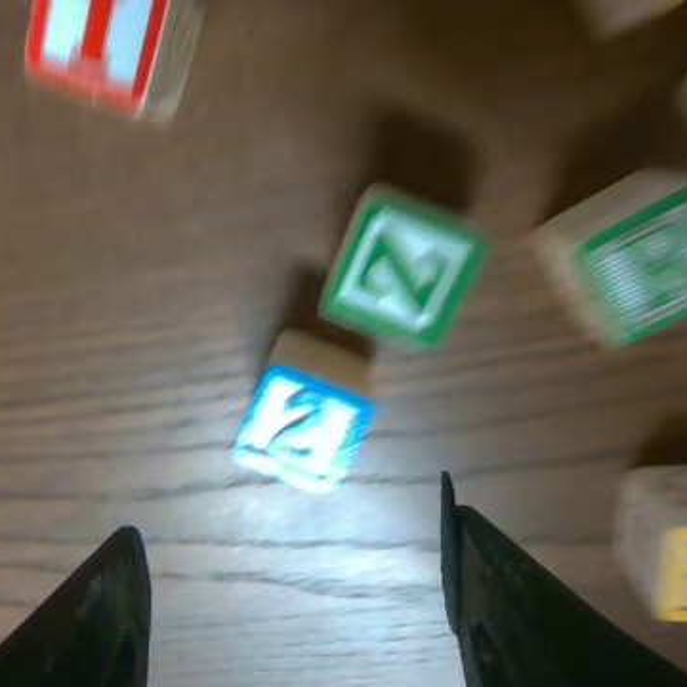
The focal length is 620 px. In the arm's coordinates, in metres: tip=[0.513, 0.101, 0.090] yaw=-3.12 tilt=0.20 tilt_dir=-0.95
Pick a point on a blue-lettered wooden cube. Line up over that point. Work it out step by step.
Blue-lettered wooden cube: pixel (304, 432)
Going straight down, the gripper lands at: (307, 410)
Gap right in the image ~ 0.000 m
Gap up in the image ~ -0.006 m
Image right, in the arm's axes = (cos(yaw), sin(yaw)) = (cos(-3.12), sin(-3.12)) = (-1.000, -0.022)
Image up, in the arm's axes = (-sin(yaw), cos(yaw)) = (0.022, -1.000)
Move = gap right * image right + gap up * image up = 0.000 * (-1.000, -0.022) + (-0.006) * (0.022, -1.000) = (0.000, 0.006) m
Target = tip + move = (0.513, 0.101) + (0.000, 0.006) = (0.513, 0.107) m
Length of the move = sqrt(0.000**2 + 0.006**2) = 0.006 m
Lined up before moving (within 0.02 m)? 0.006 < 0.02, so yes
